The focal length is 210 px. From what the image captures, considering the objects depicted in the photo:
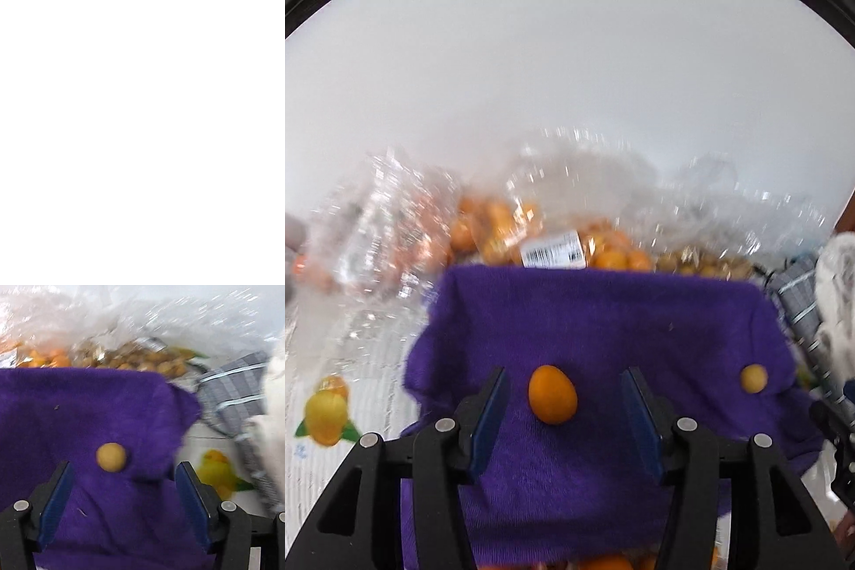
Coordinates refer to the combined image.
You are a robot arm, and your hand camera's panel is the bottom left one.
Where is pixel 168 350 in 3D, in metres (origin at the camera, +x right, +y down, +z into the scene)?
(0.038, -0.110, 0.282)

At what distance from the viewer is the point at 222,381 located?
0.239 meters

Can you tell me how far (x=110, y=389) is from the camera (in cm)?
24.2

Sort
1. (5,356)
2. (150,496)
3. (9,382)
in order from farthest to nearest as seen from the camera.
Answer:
(5,356) > (9,382) > (150,496)

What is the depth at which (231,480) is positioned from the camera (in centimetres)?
20.5

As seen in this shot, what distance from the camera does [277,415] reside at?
199mm

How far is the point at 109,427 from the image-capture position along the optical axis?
0.743 feet

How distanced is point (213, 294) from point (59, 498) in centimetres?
36.0

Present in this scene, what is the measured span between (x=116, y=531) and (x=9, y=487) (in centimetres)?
11.2

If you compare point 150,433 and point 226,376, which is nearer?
point 150,433

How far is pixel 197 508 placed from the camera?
82 millimetres

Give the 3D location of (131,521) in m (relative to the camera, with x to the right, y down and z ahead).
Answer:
(-0.008, 0.081, 0.166)

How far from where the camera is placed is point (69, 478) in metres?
0.103

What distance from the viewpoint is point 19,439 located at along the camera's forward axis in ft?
0.662

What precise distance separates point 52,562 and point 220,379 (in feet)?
0.837

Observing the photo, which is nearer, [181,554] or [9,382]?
[181,554]

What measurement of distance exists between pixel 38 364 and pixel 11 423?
9.6cm
